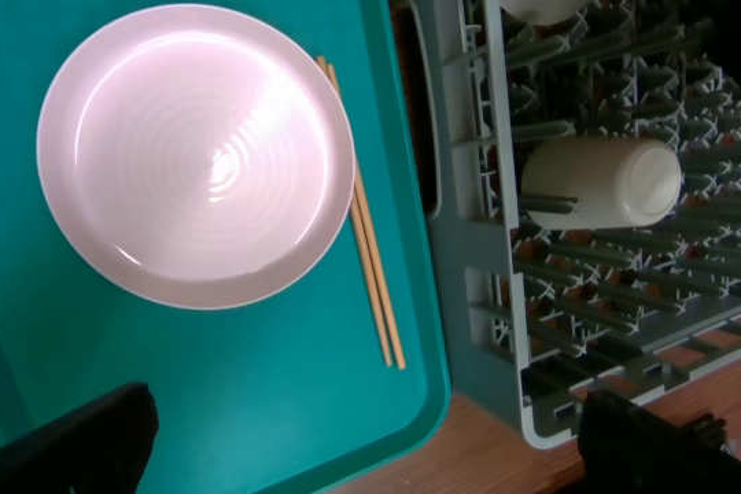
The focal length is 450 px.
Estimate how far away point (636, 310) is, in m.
0.428
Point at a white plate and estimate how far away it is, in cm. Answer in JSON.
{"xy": [198, 158], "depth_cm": 28.9}
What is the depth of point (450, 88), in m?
0.292
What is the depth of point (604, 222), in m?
0.302
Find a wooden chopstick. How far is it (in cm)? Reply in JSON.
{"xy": [365, 238], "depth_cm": 33.9}
